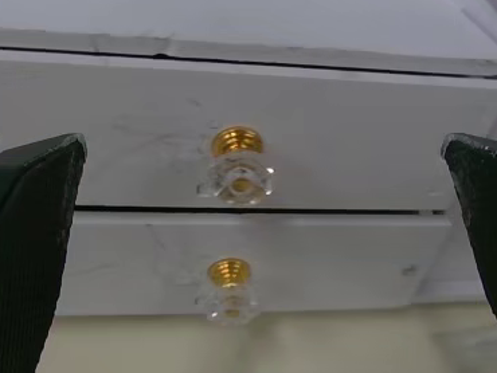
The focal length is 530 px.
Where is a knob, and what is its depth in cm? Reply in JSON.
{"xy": [227, 298], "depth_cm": 17.1}
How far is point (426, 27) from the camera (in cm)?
16.0
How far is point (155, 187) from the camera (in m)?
0.156
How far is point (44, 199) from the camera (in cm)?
8.1
